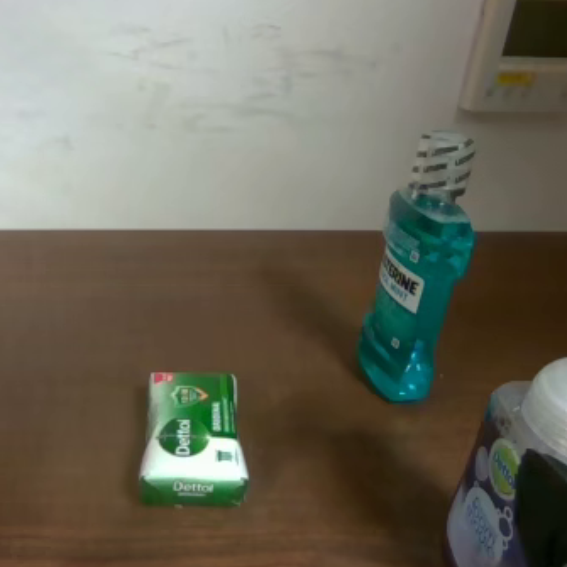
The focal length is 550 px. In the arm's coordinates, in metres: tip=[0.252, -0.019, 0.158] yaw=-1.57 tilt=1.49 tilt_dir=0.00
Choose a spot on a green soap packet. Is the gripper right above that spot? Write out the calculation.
Green soap packet: pixel (192, 476)
Going straight down, the gripper lands: below the image
Error right in the image ≈ -0.004 m
Error up in the image ≈ 0.136 m
Image right, in the arm's axes = (cos(yaw), sin(yaw)) = (cos(-1.57), sin(-1.57)) = (0.001, -1.000)
Image up, in the arm's axes = (-sin(yaw), cos(yaw)) = (1.000, 0.001)
Move = error right * image right + error up * image up = -0.004 * (0.001, -1.000) + 0.136 * (1.000, 0.001) = (0.136, 0.004) m
Target = tip + move = (0.252, -0.019) + (0.136, 0.004) = (0.388, -0.015) m
Length of the move = sqrt(0.136^2 + 0.004^2) = 0.136 m
Lined up (within 0.02 m)? 0.136 >= 0.02, so no
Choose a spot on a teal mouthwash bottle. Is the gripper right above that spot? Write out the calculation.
Teal mouthwash bottle: pixel (429, 231)
Going straight down, the gripper lands: below the image
Error right in the image ≈ 0.132 m
Error up in the image ≈ 0.240 m
Image right, in the arm's axes = (cos(yaw), sin(yaw)) = (cos(-1.57), sin(-1.57)) = (0.001, -1.000)
Image up, in the arm's axes = (-sin(yaw), cos(yaw)) = (1.000, 0.001)
Move = error right * image right + error up * image up = 0.132 * (0.001, -1.000) + 0.240 * (1.000, 0.001) = (0.240, -0.132) m
Target = tip + move = (0.252, -0.019) + (0.240, -0.132) = (0.492, -0.151) m
Length of the move = sqrt(0.240^2 + (-0.132)^2) = 0.274 m
Lined up (within 0.02 m)? 0.274 >= 0.02, so no
